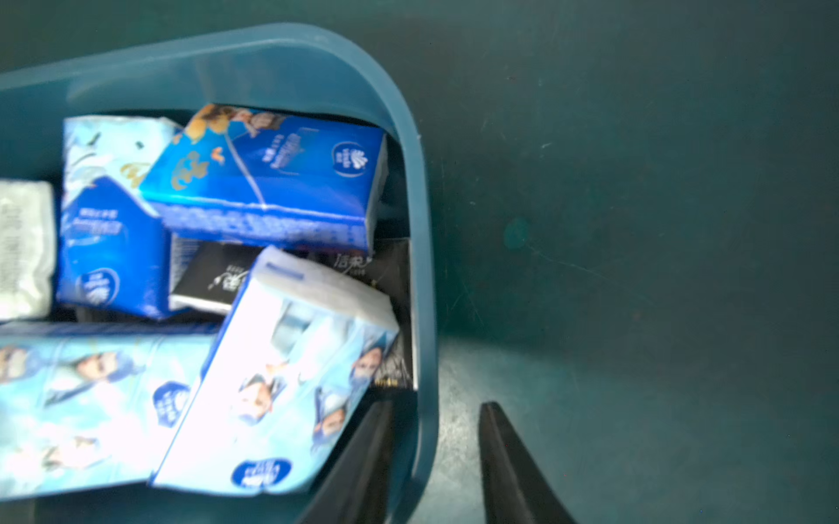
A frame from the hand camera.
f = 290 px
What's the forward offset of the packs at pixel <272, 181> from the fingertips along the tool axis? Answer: ~4.0 cm
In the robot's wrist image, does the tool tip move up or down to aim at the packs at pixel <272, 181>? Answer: up
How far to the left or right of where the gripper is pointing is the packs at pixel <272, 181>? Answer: 5.3 cm left
